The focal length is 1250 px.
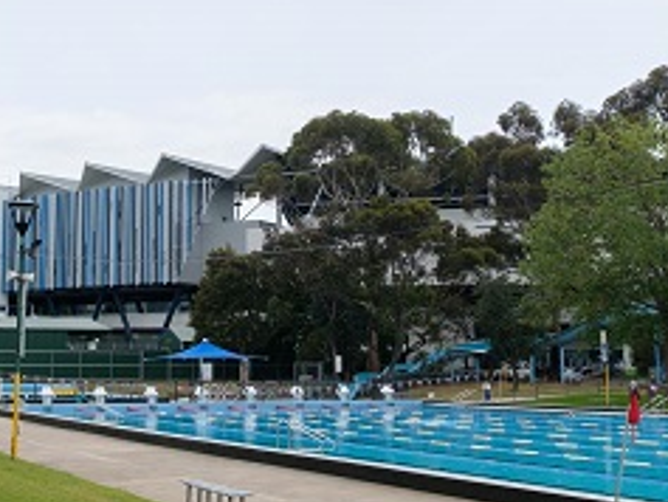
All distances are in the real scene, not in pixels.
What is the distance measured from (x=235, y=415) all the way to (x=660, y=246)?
1628cm

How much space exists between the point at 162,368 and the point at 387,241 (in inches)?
524

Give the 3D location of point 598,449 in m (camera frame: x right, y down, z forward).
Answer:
(6.02, 4.51, 29.62)

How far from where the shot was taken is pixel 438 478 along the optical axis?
18.4 m

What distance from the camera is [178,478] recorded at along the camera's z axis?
66.1ft

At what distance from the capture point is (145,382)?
5947cm

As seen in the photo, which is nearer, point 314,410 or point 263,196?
point 314,410

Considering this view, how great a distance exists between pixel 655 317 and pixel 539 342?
16.5 metres

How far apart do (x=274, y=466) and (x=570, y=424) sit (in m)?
17.3

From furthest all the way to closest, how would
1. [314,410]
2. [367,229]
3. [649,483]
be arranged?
[367,229] > [314,410] > [649,483]

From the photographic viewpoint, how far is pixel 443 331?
66.3 m

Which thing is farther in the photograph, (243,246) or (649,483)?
(243,246)

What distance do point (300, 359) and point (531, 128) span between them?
1764 centimetres

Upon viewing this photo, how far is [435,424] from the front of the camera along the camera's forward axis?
38367 millimetres

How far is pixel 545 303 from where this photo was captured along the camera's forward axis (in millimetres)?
50021

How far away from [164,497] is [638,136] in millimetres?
34612

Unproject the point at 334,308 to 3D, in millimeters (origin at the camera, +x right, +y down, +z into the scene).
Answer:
(-46, 2756, 60961)

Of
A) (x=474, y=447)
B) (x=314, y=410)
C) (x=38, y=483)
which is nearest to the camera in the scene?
(x=38, y=483)

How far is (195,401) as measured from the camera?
4876 centimetres

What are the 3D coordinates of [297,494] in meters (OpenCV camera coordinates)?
(-0.54, 3.47, 18.17)

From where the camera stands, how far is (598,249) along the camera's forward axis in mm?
47931

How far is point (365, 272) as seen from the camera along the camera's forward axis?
58.4 meters

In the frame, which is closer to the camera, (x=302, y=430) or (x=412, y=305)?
(x=302, y=430)
